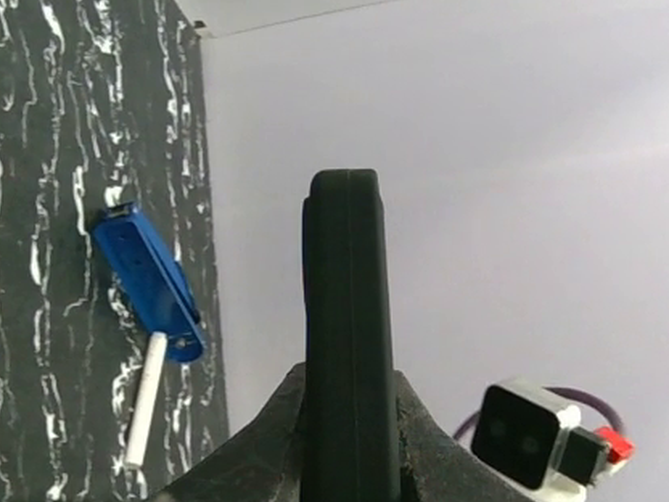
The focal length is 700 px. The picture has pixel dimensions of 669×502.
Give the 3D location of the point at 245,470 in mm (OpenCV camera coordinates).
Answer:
(-11, 28, 88)

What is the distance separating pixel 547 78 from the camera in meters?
0.820

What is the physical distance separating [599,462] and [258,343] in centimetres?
53.7

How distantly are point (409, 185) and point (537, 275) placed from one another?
0.181 m

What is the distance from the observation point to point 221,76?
2.931 ft

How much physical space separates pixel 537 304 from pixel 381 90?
31.7 centimetres

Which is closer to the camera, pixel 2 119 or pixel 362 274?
pixel 362 274

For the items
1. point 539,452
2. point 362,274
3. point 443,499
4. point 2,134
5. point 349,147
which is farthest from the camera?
point 349,147

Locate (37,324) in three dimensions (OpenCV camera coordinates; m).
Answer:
(-0.182, 0.046, 0.433)

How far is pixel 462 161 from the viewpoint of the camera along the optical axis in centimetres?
81.5

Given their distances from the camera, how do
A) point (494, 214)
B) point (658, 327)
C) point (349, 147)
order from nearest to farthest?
point (658, 327) < point (494, 214) < point (349, 147)

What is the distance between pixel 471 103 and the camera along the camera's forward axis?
83.0cm

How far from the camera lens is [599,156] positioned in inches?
30.89

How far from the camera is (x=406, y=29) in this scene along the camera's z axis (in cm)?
86.9

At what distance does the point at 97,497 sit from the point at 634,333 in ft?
1.829

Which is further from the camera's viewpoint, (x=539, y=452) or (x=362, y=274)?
(x=539, y=452)

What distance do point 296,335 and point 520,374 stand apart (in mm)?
254

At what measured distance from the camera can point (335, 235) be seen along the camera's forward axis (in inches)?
4.25

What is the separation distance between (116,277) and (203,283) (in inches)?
7.59

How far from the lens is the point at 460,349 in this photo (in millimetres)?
763

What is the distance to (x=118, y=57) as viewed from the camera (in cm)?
62.1

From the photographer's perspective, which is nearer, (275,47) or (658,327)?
(658,327)

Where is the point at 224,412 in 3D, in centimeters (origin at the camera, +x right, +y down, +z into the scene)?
(-11.8, 17.5, 74.5)
